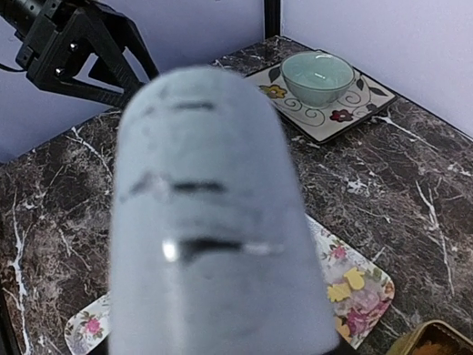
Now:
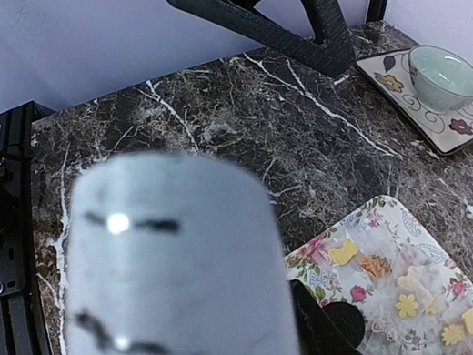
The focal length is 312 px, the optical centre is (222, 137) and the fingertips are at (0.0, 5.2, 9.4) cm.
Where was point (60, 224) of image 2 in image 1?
[15, 248]
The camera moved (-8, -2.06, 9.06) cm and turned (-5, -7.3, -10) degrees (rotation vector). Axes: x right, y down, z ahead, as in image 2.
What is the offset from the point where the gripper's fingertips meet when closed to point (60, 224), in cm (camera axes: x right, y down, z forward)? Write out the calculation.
In image 1: (15, 248)
Lens distortion: too large to triangulate
Estimated depth: about 29.4 cm
Right of the camera: about -17.3 cm
Down from the camera: about 9.3 cm
From the fingertips = (right, down, depth) - fingertips = (-17.3, 9.3, 29.4) - (0.0, 5.2, 9.4) = (-17.3, 4.1, 20.0) cm
Between the fingers? no
